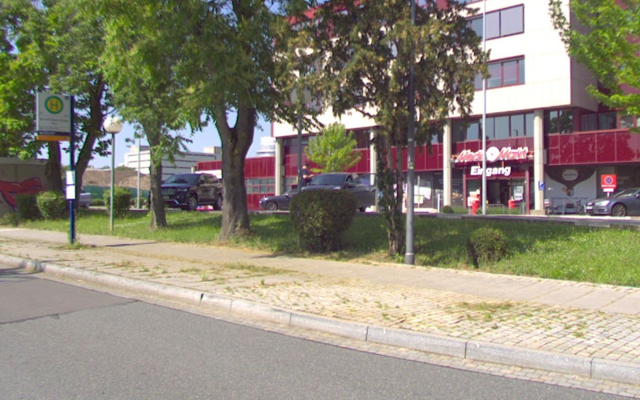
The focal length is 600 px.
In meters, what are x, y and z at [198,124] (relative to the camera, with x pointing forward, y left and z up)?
(12.40, 2.47, 1.52)

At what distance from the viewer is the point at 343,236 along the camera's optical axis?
12.3 meters

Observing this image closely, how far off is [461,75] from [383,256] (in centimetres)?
352

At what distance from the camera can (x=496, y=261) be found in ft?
31.6

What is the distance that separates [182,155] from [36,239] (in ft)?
17.3

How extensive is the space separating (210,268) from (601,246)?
670 cm

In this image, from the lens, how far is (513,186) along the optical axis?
42.5m

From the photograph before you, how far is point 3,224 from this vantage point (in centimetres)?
2532

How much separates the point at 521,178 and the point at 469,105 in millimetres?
33384

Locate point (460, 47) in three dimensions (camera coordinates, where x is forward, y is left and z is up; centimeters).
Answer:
(1023, -247, 260)

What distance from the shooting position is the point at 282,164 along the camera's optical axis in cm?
6032

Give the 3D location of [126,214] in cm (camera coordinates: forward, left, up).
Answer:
(2255, 710, -52)

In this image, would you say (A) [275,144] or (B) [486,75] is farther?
(A) [275,144]

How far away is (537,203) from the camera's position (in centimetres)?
4016

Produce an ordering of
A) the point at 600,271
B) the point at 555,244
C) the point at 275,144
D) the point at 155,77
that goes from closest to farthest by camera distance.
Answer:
the point at 600,271
the point at 555,244
the point at 155,77
the point at 275,144

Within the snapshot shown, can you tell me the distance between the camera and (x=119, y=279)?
9.14m

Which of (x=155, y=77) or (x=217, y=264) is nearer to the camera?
(x=217, y=264)

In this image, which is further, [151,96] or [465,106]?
[151,96]

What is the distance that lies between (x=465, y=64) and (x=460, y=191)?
38.5 m

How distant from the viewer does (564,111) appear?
39.5 m

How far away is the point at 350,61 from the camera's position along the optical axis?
31.0 ft

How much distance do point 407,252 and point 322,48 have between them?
3.88m

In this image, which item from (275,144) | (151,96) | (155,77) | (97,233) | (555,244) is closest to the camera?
(555,244)
